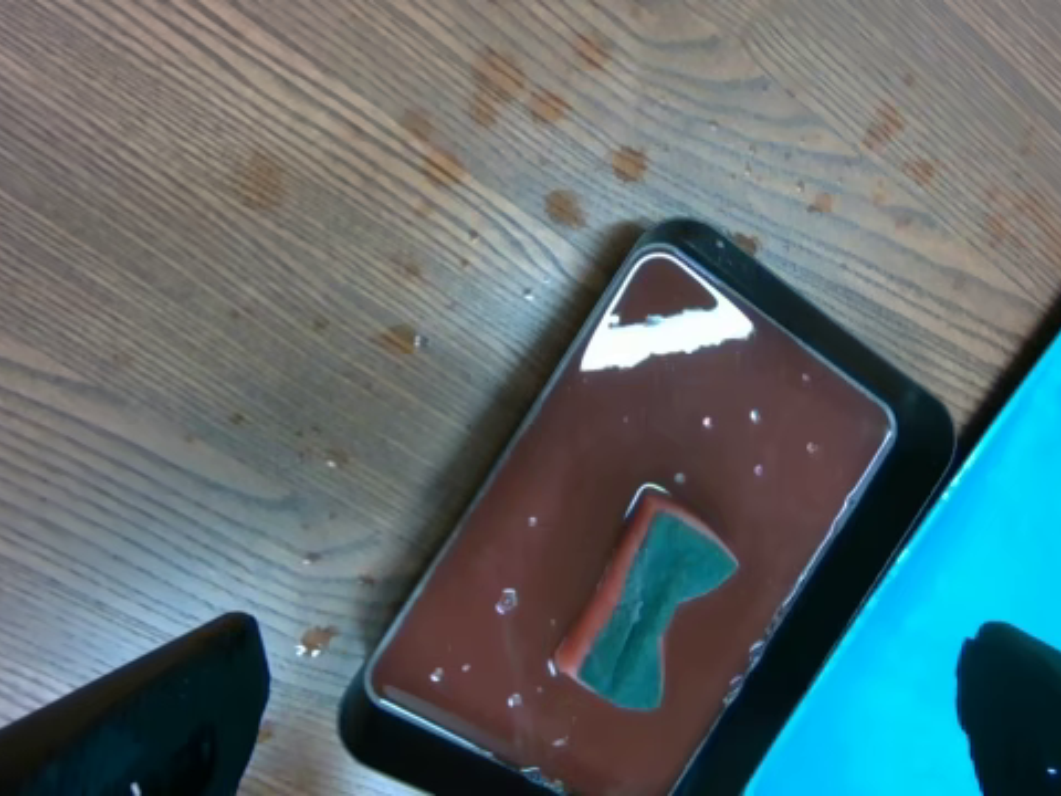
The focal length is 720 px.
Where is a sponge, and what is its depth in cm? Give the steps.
Location: (673, 562)
Opposite edges: (595, 693), (694, 518)
Apparent span = √((694 - 595)² + (693 - 518)²) = 201 px
Actual span ≈ 9.7 cm
Depth = focal length × actual span / apparent span = 720 × 9.7 / 201 = 34.7 cm
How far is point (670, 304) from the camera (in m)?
0.342
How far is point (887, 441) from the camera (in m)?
0.378
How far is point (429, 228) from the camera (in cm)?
31.7
